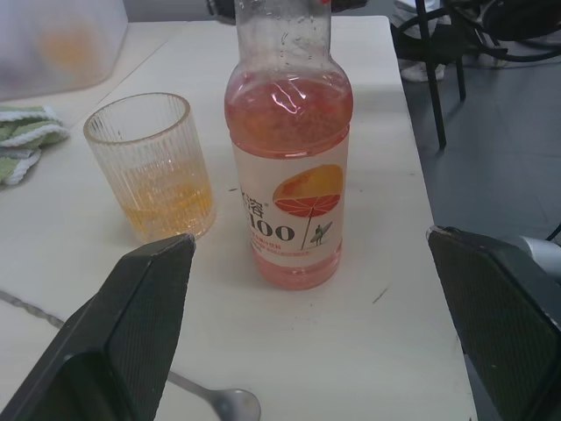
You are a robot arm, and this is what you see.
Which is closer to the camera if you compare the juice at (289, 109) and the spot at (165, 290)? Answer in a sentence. From the camera's viewpoint, the closer of the juice at (289, 109) and the spot at (165, 290) is the spot at (165, 290).
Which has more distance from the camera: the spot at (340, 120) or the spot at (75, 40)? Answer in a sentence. Looking at the spot at (75, 40) and the spot at (340, 120), the one further back is the spot at (75, 40).
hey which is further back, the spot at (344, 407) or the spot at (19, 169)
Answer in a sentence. When the spot at (344, 407) and the spot at (19, 169) are compared by camera distance, the farther is the spot at (19, 169).
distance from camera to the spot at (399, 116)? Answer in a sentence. Looking through the camera, the spot at (399, 116) is about 37.6 cm away.
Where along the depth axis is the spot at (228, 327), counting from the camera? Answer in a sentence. The distance between the lens and the spot at (228, 327) is 21.4 cm.
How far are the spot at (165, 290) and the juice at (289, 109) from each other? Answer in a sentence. As the crow flies, the spot at (165, 290) to the juice at (289, 109) is 10.3 cm.
